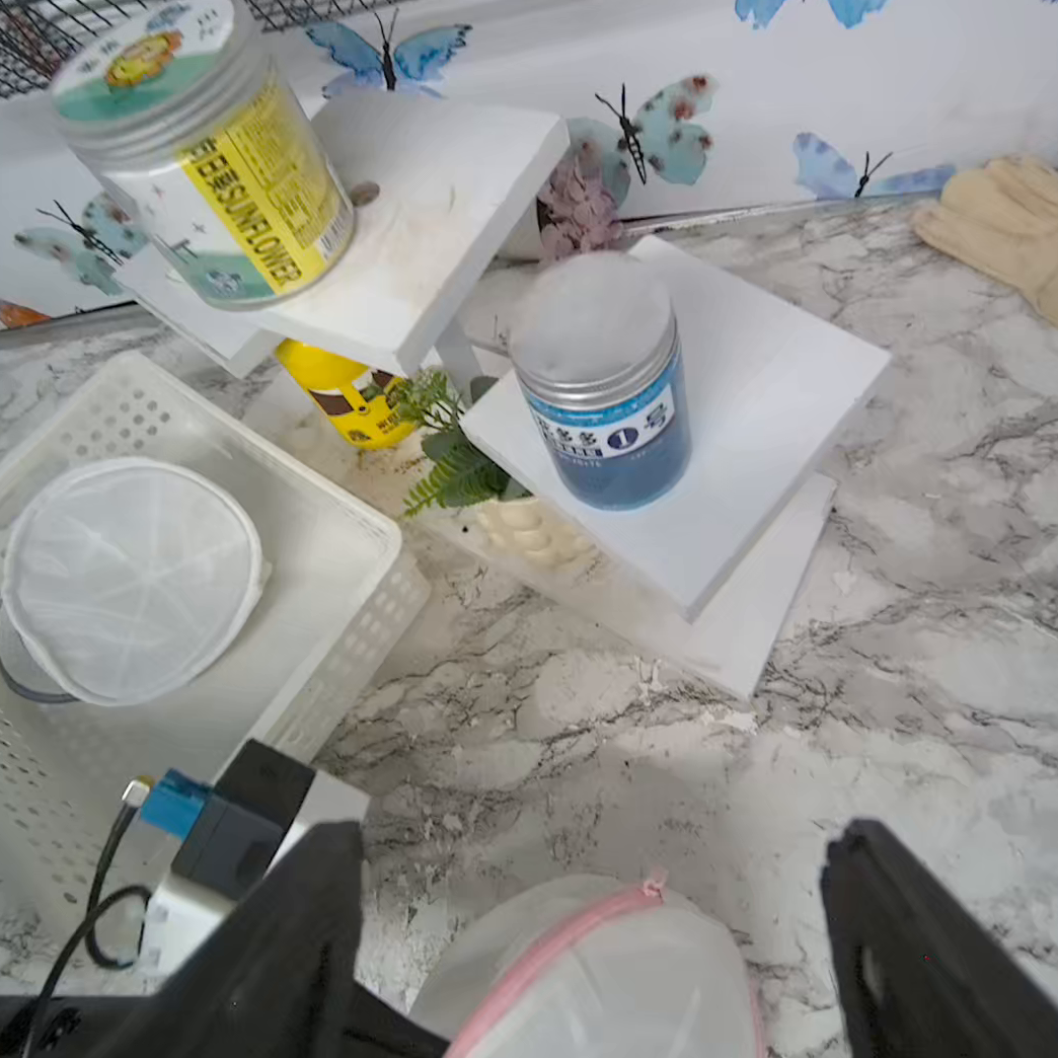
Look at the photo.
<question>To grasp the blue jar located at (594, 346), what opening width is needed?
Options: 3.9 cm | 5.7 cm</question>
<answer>5.7 cm</answer>
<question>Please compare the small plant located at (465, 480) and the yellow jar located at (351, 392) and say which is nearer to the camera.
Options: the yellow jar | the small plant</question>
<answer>the small plant</answer>
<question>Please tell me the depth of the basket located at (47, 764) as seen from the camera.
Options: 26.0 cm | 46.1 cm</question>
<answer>46.1 cm</answer>
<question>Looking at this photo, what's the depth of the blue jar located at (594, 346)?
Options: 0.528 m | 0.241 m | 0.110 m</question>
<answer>0.241 m</answer>
